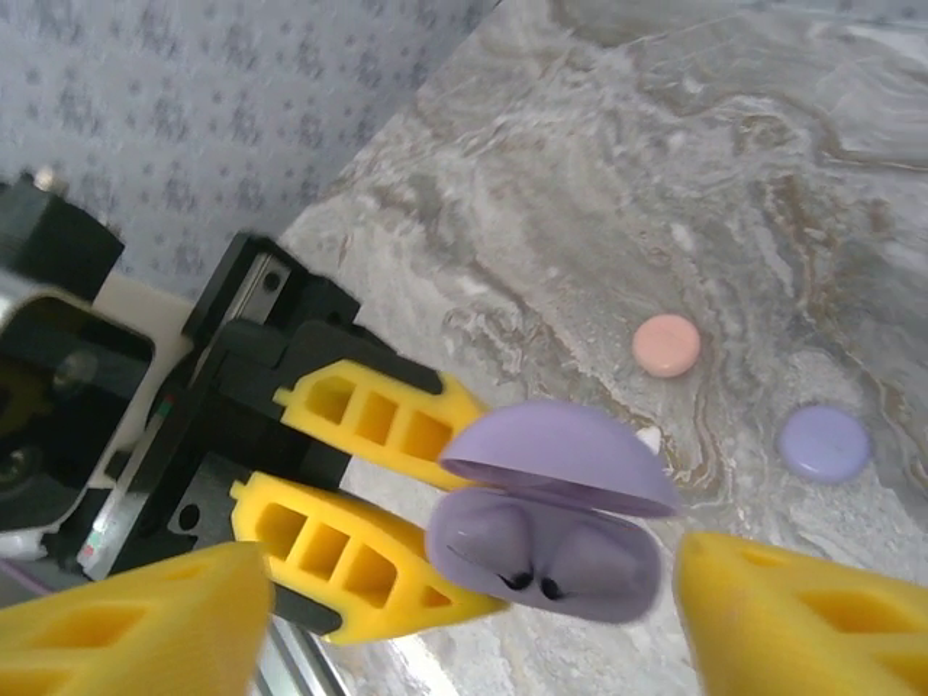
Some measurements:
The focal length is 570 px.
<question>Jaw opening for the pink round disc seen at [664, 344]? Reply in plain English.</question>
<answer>Best guess: 4.7 cm.</answer>
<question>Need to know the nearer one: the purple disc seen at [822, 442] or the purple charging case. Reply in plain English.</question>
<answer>The purple charging case, I think.</answer>
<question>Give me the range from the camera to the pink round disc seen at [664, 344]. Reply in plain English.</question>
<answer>Approximately 42.2 cm.</answer>
